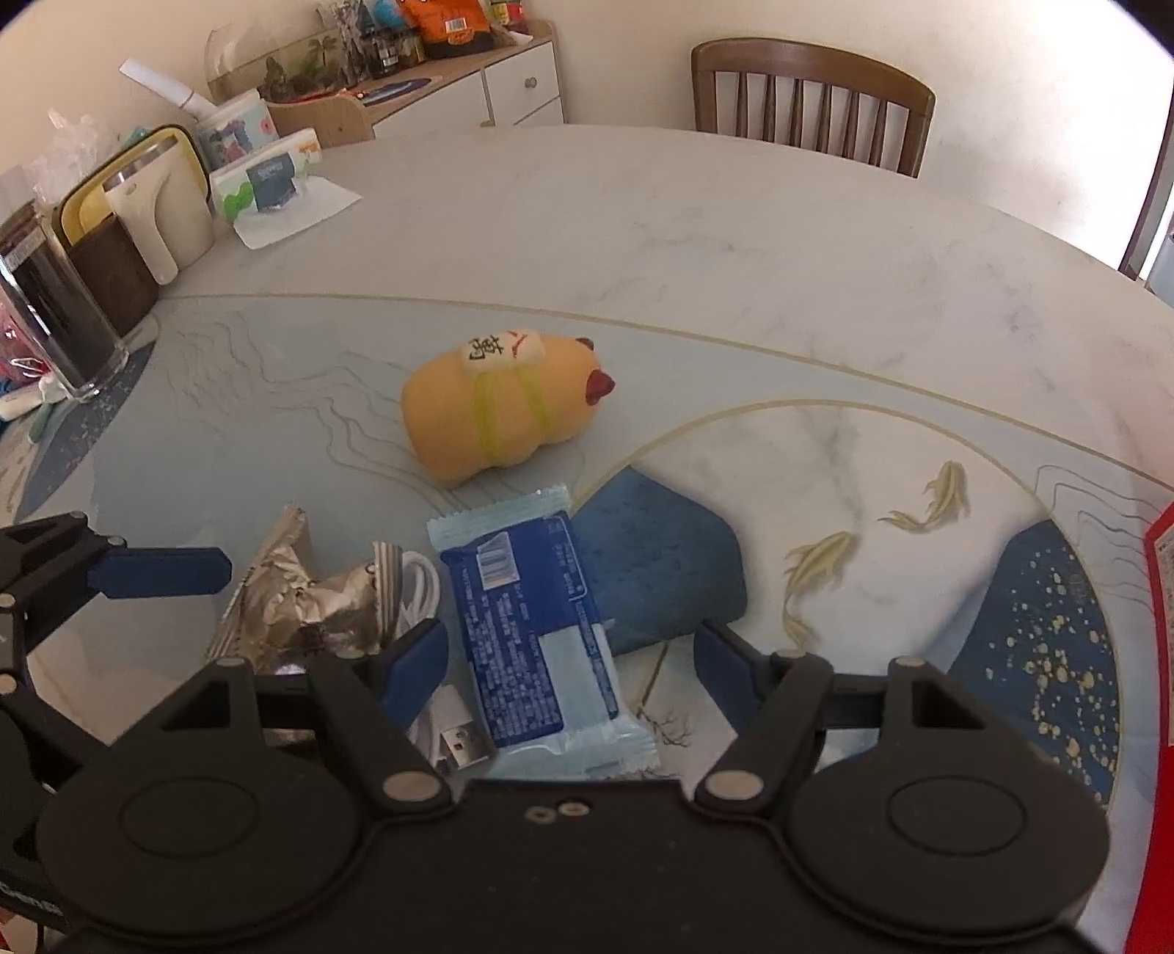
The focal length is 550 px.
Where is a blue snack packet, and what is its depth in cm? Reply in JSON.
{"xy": [556, 717], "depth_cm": 14.7}
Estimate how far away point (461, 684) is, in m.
0.17
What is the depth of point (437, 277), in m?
0.31
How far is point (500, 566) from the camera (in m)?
0.18
